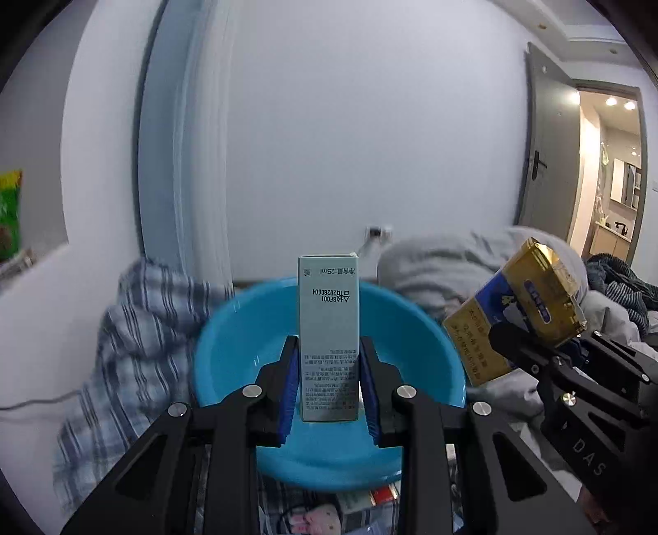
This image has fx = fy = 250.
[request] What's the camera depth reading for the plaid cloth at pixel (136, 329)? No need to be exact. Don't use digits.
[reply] ten inches
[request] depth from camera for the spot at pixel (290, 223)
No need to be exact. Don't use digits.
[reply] fifty-two inches
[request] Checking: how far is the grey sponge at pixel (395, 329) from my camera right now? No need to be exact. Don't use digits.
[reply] no grey sponge visible
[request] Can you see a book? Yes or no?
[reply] no
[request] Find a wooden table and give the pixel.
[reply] can't see any wooden table
